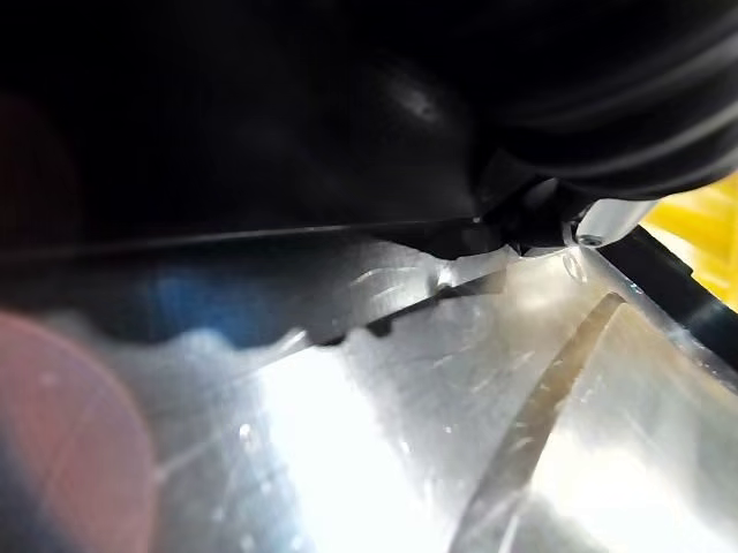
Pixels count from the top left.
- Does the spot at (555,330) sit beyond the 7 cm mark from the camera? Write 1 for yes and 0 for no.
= 1
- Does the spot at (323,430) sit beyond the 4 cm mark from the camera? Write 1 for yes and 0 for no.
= 1
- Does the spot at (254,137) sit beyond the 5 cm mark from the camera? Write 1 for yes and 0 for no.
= 1
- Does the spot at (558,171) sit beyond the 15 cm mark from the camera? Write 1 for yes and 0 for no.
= 0
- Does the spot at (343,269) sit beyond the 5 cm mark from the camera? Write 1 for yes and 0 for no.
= 1
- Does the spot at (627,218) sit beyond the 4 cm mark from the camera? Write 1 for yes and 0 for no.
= 1
